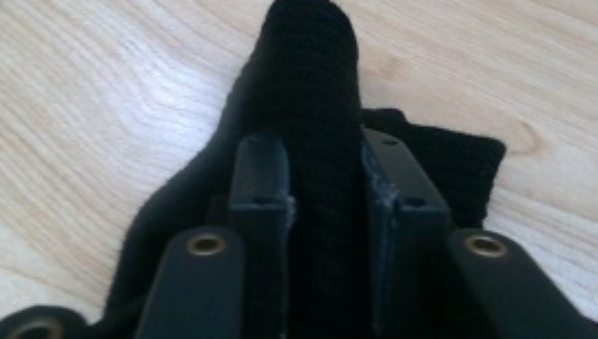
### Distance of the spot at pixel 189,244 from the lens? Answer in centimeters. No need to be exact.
approx. 7cm

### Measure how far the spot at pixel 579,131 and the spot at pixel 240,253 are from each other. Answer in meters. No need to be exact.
approx. 0.11m

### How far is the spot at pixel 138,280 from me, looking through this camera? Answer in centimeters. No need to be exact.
approx. 9cm

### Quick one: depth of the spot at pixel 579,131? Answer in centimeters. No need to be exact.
approx. 13cm

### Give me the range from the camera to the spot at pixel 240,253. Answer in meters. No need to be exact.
approx. 0.07m

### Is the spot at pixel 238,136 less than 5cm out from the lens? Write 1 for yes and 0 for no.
0

